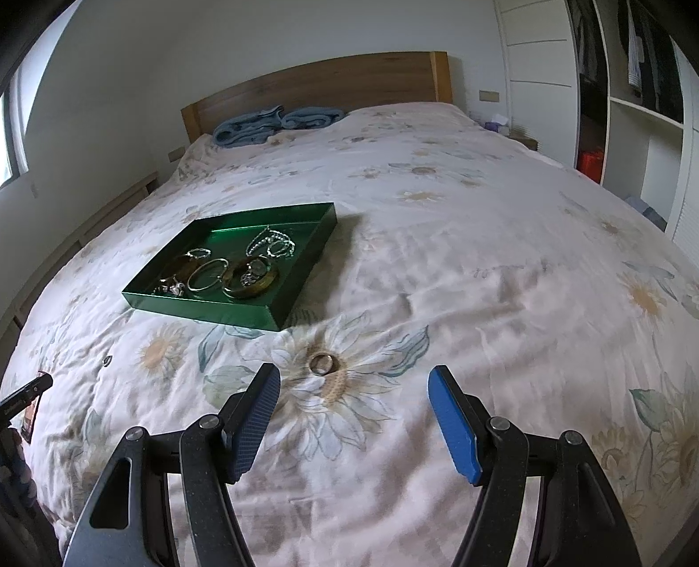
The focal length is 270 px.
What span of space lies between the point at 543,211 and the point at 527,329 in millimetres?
267

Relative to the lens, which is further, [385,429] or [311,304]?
[311,304]

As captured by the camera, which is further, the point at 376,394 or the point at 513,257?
the point at 513,257

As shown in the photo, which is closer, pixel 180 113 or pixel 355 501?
pixel 355 501

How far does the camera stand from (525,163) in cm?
56.0

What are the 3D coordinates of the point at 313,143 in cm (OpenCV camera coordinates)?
(-15.9, -62.0, 109.2)

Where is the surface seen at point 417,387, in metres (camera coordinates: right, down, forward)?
(0.048, 0.074, 0.180)

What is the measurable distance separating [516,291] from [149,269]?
20.48 inches

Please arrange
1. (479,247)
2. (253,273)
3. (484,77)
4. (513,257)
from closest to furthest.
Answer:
(513,257)
(479,247)
(253,273)
(484,77)

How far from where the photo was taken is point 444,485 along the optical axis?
0.124m

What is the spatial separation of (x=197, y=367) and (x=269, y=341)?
8.0 cm

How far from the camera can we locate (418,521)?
0.109 m

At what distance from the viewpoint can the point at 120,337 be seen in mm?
283

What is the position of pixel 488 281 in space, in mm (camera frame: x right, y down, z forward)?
(138, -3, 247)

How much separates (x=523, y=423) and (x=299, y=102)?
6.116 ft

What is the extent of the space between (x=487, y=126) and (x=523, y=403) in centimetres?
181.8

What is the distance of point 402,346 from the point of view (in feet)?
0.692

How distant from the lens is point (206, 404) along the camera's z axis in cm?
19.4

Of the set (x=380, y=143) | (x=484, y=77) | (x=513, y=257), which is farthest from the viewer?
(x=484, y=77)

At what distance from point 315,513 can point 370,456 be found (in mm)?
54

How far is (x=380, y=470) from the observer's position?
140 mm

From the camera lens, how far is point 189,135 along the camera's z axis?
1524mm

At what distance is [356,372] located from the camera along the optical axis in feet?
0.660
